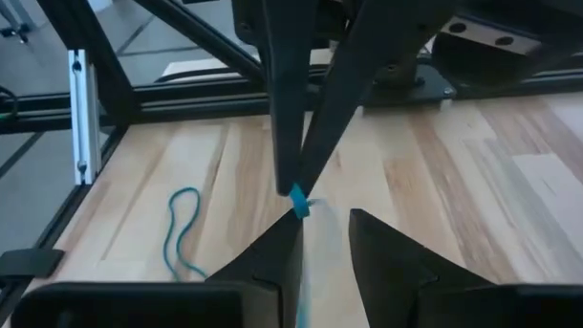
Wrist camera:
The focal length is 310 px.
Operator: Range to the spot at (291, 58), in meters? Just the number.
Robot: 0.096
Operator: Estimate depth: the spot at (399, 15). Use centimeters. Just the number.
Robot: 9.5
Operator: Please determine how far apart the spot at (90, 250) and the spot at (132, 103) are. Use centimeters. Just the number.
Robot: 20.4
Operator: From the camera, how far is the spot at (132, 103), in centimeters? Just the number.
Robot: 41.3
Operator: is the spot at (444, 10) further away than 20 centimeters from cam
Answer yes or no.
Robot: No.
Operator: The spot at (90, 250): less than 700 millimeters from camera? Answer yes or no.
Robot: Yes.
